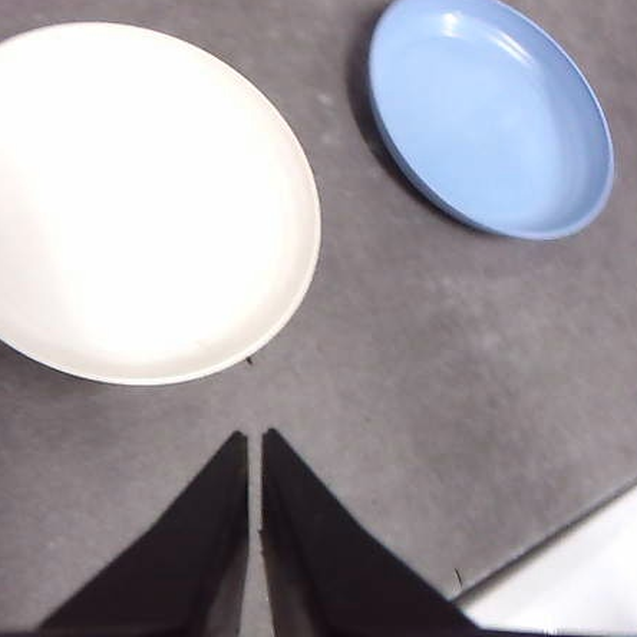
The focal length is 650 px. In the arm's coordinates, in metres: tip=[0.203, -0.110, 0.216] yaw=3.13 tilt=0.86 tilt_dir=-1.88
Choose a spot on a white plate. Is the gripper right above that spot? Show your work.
White plate: at (116, 200)
Going straight down, the gripper lands at: (120, 543)
Offset right in the picture ≈ -0.019 m
Offset up in the picture ≈ 0.169 m
Picture right, in the arm's axes = (cos(yaw), sin(yaw)) = (cos(3.13), sin(3.13)) = (-1.000, 0.012)
Picture up, in the arm's axes = (-sin(yaw), cos(yaw)) = (-0.012, -1.000)
Move = offset right × picture right + offset up × picture up = -0.019 × (-1.000, 0.012) + 0.169 × (-0.012, -1.000) = (0.017, -0.169) m
Target = tip + move = (0.203, -0.110) + (0.017, -0.169) = (0.220, -0.279) m
Length of the move = √(0.017² + (-0.169)²) = 0.170 m
Lined up (within 0.02 m)? 0.170 ≥ 0.02, so no
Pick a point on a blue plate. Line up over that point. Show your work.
Blue plate: at (489, 116)
Going straight down, the gripper lands at: (120, 543)
Offset right in the picture ≈ 0.242 m
Offset up in the picture ≈ 0.296 m
Picture right, in the arm's axes = (cos(yaw), sin(yaw)) = (cos(3.13), sin(3.13)) = (-1.000, 0.012)
Picture up, in the arm's axes = (-sin(yaw), cos(yaw)) = (-0.012, -1.000)
Move = offset right × picture right + offset up × picture up = 0.242 × (-1.000, 0.012) + 0.296 × (-0.012, -1.000) = (-0.246, -0.293) m
Target = tip + move = (0.203, -0.110) + (-0.246, -0.293) = (-0.043, -0.403) m
Length of the move = √((-0.246)² + (-0.293)²) = 0.383 m
Already lined up (within 0.02 m)? 0.383 ≥ 0.02, so no
